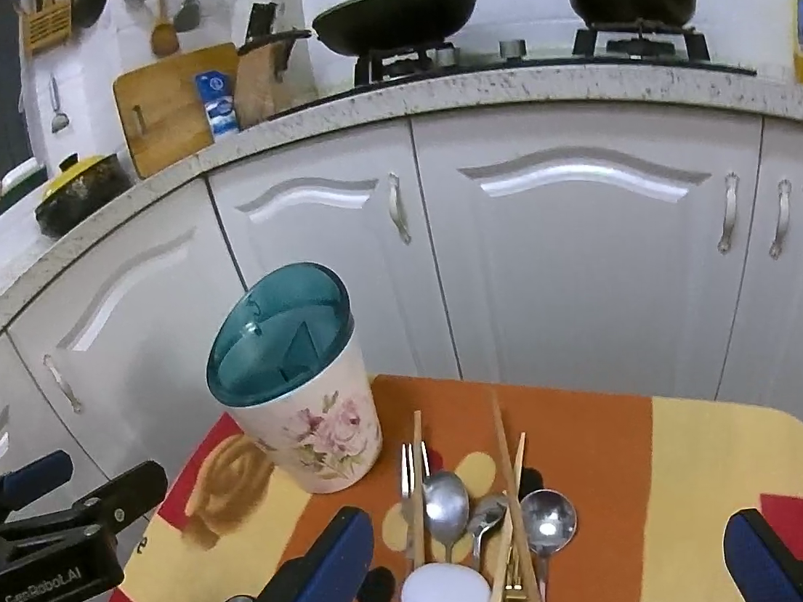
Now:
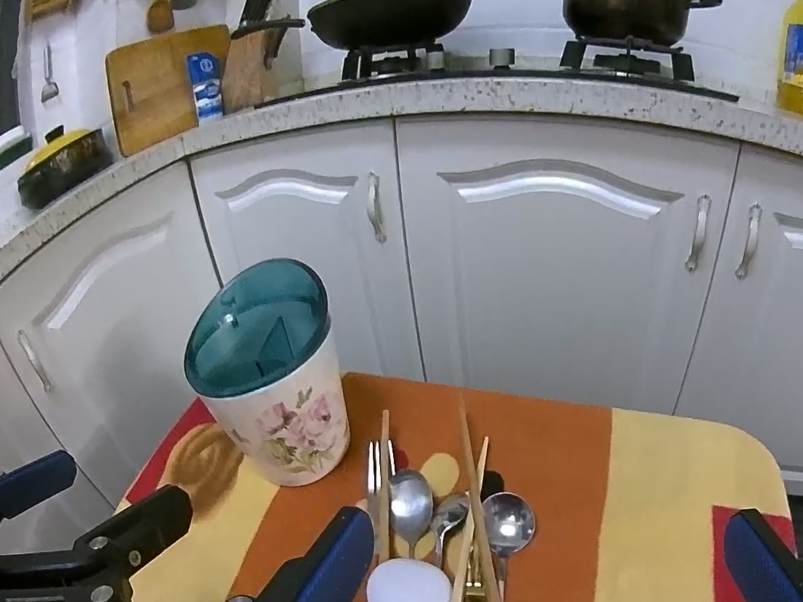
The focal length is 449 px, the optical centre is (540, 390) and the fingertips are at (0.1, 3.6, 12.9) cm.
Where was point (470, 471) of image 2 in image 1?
[507, 469]
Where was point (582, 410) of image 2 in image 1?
[620, 401]
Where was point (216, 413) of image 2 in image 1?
[241, 422]
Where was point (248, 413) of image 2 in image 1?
[272, 421]
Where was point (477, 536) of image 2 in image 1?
[516, 536]
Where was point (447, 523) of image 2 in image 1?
[484, 524]
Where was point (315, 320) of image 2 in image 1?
[337, 323]
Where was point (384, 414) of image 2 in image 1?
[415, 415]
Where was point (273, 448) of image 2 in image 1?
[301, 455]
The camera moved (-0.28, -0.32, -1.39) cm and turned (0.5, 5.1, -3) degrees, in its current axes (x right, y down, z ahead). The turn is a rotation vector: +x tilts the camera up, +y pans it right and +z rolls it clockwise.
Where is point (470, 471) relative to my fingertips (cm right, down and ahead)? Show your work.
In image 1: (507, 469)
Lens distortion: small
Corrected for the turn = (507, 469) rotated by (-0.5, -5.1, 3) degrees = (462, 471)
Parallax in x = 462 − 470 = -8 px, too small to triangulate
Depth by eye ≈ 31.2 cm
Right of the camera ≈ -5.0 cm
Down from the camera ≈ 5.7 cm
From the fingertips = (right, down, depth) − fingertips = (-5.0, 5.7, 31.2) − (0.1, 3.6, 12.9) = (-5.1, 2.1, 18.3) cm
If I closed now, would that point be between the fingertips? no
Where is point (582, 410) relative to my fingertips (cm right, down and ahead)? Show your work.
In image 1: (620, 401)
Lens distortion: small
Corrected for the turn = (620, 401) rotated by (-0.5, -5.1, 3) degrees = (579, 408)
Parallax in x = 579 − 582 = -3 px, too small to triangulate
Depth by eye ≈ 39.4 cm
Right of the camera = (x − centre x) × depth ÷ focal length = (582 − 540) × 39.4 ÷ 449 = 3.7 cm
Down from the camera = (y − centre y) × depth ÷ focal length = (410 − 390) × 39.4 ÷ 449 = 1.8 cm
From the fingertips = (right, down, depth) − fingertips = (3.7, 1.8, 39.4) − (0.1, 3.6, 12.9) = (3.6, -1.8, 26.5) cm
If I closed now, would that point be between the fingertips? no
